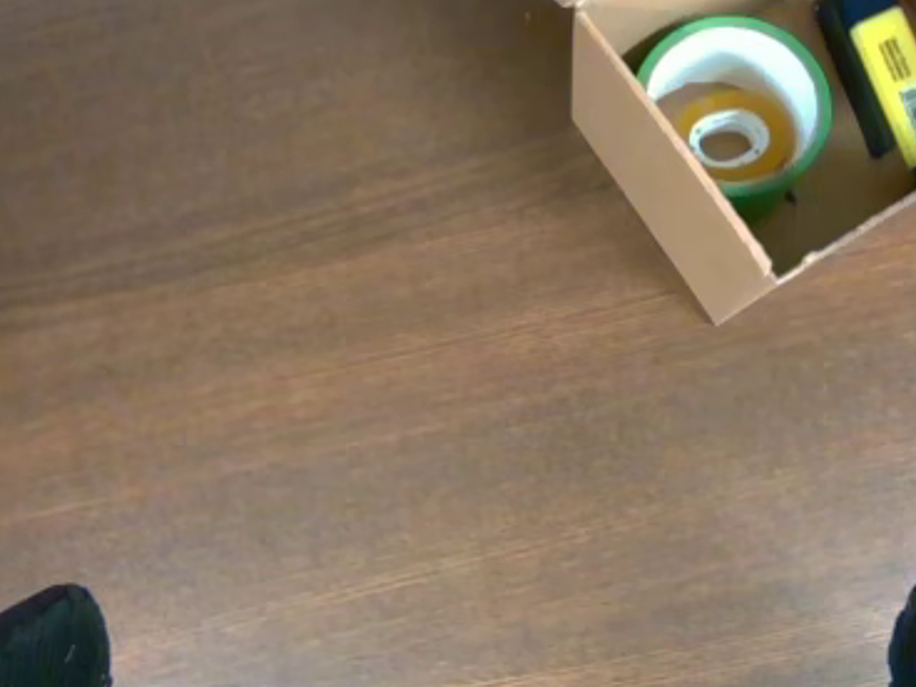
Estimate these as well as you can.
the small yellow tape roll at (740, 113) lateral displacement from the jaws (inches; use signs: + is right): +4.6
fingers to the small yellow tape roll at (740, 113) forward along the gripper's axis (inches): 13.5
